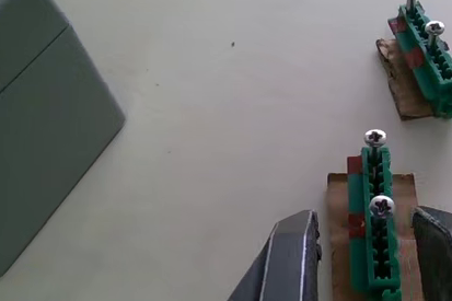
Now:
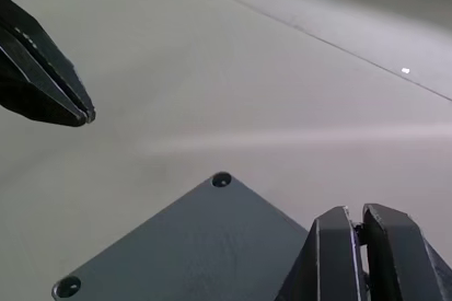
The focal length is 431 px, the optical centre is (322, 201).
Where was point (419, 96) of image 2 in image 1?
out of view
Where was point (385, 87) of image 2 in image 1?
out of view
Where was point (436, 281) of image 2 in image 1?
on the gripper
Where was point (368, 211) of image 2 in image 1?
on the gripper
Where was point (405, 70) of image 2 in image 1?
out of view
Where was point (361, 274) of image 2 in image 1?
on the gripper
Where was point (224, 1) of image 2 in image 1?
out of view
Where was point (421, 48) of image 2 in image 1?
out of view
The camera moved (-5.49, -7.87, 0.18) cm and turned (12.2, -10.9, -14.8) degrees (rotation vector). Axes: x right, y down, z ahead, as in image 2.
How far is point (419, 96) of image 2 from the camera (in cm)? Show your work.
Match in image 1: out of view, so can't triangulate
Depth ≈ 28.7 cm
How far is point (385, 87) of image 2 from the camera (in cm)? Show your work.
Match in image 1: out of view, so can't triangulate
Depth ≈ 29.6 cm
